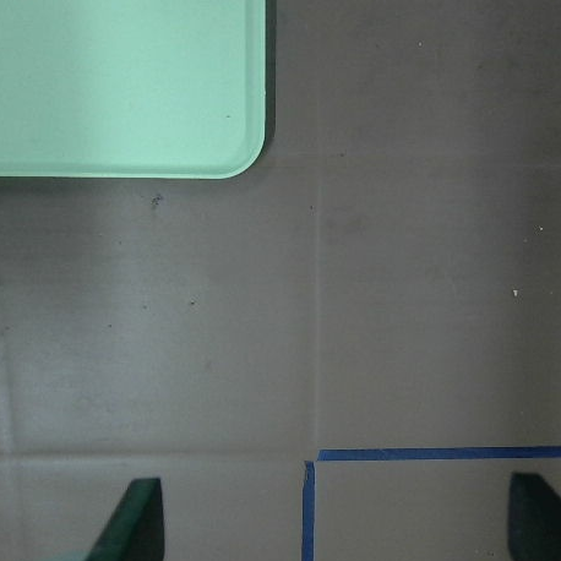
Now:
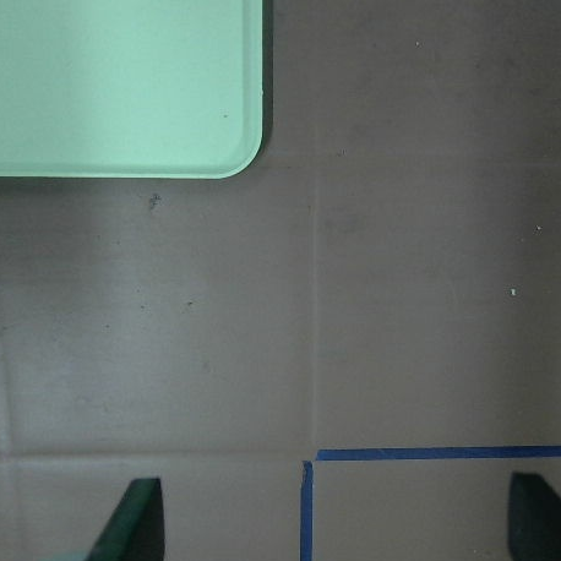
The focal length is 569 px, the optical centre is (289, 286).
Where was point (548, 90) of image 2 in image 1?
[550, 90]
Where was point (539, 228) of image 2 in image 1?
[541, 229]
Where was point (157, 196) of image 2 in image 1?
[159, 196]
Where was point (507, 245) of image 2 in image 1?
[509, 246]
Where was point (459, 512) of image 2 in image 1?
[461, 513]
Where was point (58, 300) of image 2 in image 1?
[60, 300]
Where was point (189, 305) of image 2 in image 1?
[191, 305]
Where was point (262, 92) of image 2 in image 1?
[265, 92]
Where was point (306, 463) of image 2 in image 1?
[308, 463]
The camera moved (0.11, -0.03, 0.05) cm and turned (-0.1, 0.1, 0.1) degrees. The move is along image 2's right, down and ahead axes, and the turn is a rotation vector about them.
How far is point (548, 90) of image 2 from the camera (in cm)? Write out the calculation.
Match in image 1: (550, 90)
Lens distortion: small
Corrected for the turn = (550, 90) rotated by (0.1, -0.1, -0.1) degrees = (549, 89)
Shift in x = 549 - 548 = 1 px, too small to triangulate
Depth by eye ~ 41.5 cm
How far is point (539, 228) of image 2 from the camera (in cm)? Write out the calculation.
Match in image 1: (541, 229)
Lens distortion: small
Corrected for the turn = (541, 229) rotated by (0.1, -0.1, -0.1) degrees = (540, 228)
Shift in x = 540 - 539 = 1 px, too small to triangulate
Depth by eye ~ 43.5 cm
